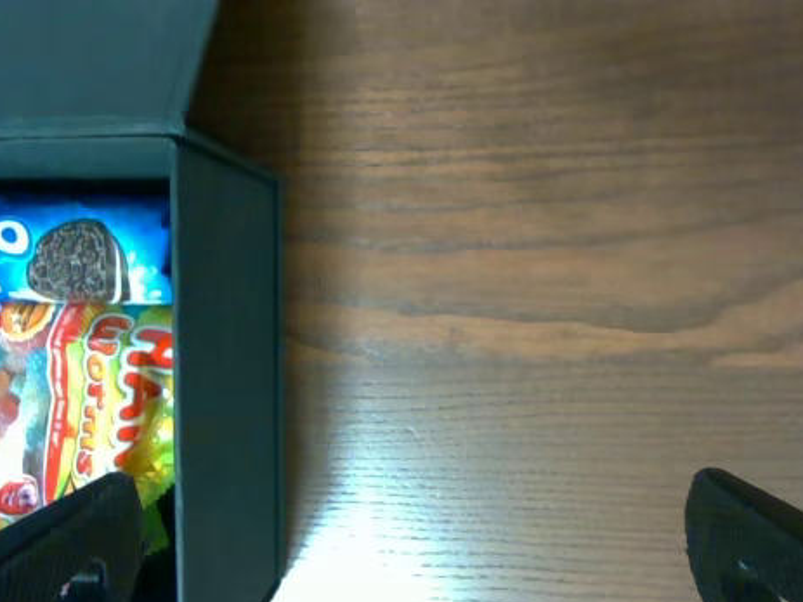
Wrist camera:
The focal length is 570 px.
**Question:** If someone looks at a mirrored copy of this photo, which side, right or left, should they search for the bright gummy worm bag seen at (x=16, y=391)?
**Answer:** right

**Question:** Would turning the camera to the right make the bright gummy worm bag seen at (x=16, y=391) drift toward the edge of the frame?
**Answer:** yes

